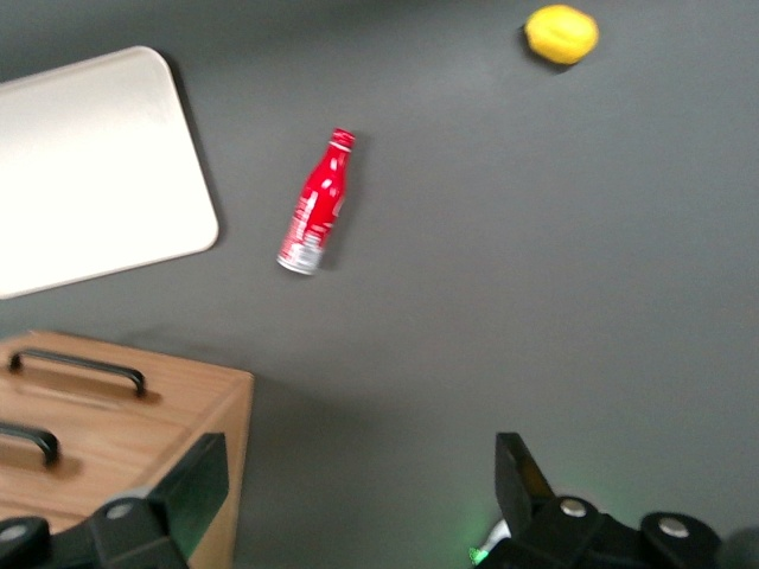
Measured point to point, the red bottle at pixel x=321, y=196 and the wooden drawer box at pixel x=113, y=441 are three hundred fifty-five millimetres apart.
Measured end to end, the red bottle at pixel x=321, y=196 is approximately one hundred eighty-nine millimetres.
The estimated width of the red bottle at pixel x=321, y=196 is fifty-three millimetres.
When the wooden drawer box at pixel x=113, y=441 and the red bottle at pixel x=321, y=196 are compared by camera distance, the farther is the red bottle.
